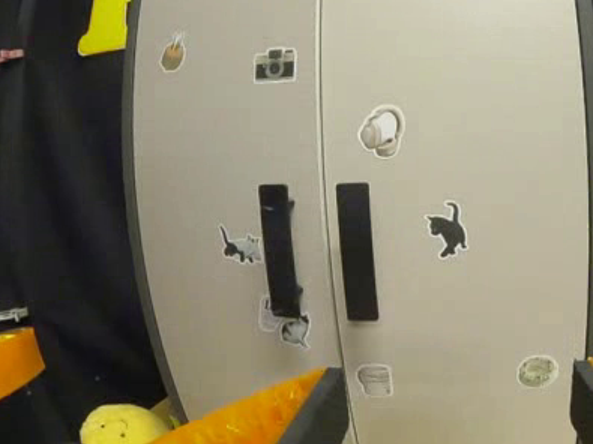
Input: need distance the point at (563, 231) to the point at (41, 96)
In inches, please.
Output: About 49.6 inches
Input: Please report the distance between the lens and the point at (419, 272). In inches, please.
Output: About 18.0 inches
Input: Of the two, the point at (563, 231) and the point at (252, 8), which is closest to the camera?
Output: The point at (563, 231)
Input: Find the distance between the point at (176, 335) and the camera. In inches, please.
Output: About 23.1 inches
Input: I'd like the distance from the camera to the point at (356, 24). In inches, please.
Output: About 17.4 inches
Input: Is the point at (526, 24) located more distant from the camera compared to the point at (41, 96)?
Output: Nope
Input: what is distance between the point at (526, 24) and the point at (356, 24)
In inches, please.
Output: About 6.7 inches
